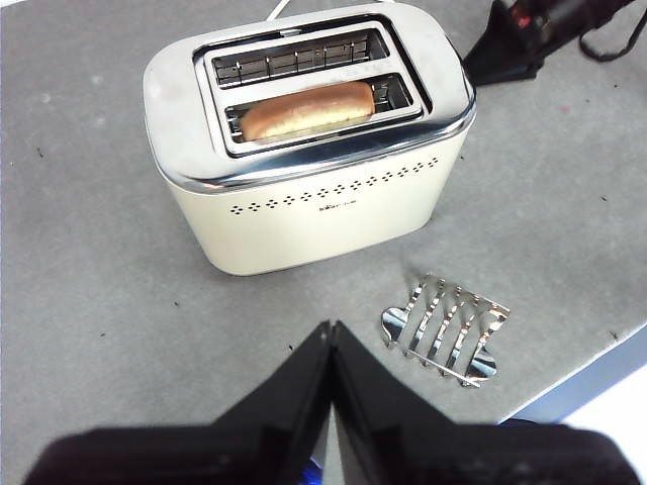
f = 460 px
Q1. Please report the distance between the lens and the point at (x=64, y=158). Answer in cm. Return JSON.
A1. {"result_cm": 53.6}

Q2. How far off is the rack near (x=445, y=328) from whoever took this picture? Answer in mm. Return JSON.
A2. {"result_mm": 454}

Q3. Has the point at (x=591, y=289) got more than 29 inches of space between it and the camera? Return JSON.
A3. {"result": false}

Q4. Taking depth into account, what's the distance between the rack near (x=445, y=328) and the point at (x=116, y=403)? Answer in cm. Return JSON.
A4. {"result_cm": 31.6}

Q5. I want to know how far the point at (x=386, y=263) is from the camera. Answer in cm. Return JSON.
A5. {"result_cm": 48.5}

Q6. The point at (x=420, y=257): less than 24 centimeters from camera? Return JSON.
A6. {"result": false}

